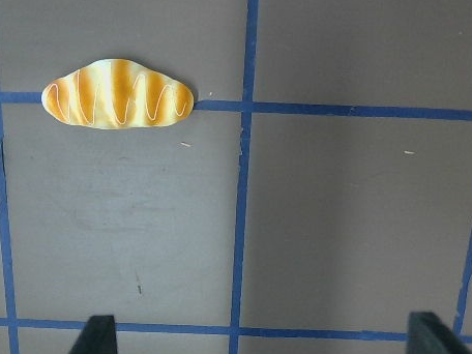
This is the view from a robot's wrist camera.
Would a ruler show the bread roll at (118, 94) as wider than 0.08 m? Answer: no
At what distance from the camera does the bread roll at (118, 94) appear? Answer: 0.422 m
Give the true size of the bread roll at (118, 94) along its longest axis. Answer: 0.135 m
